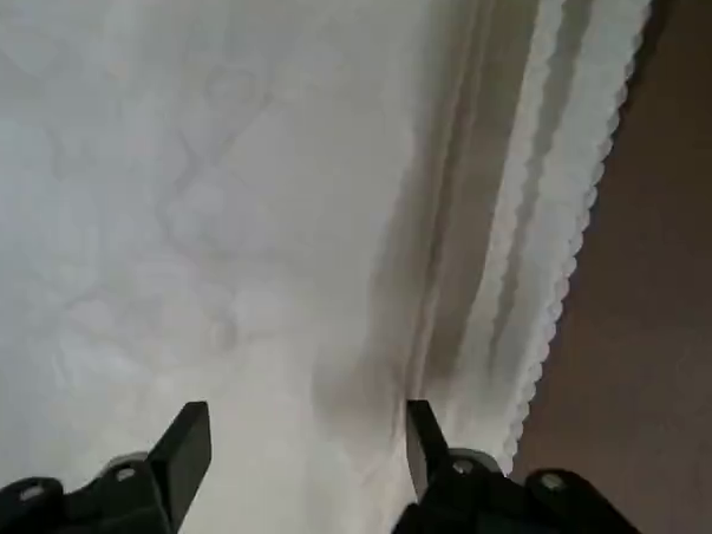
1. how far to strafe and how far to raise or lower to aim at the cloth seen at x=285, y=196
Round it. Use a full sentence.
For a straight-on approach to the cloth seen at x=285, y=196, shift the end effector 1 cm left and 7 cm up.
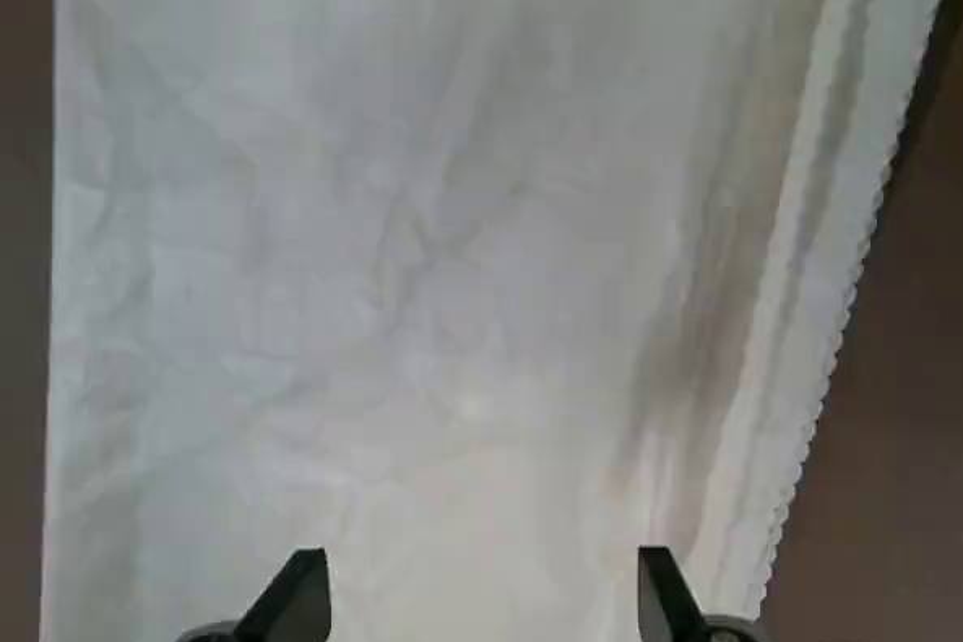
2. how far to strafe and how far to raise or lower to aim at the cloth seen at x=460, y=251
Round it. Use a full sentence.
For a straight-on approach to the cloth seen at x=460, y=251, shift the end effector 1 cm left and 8 cm up.
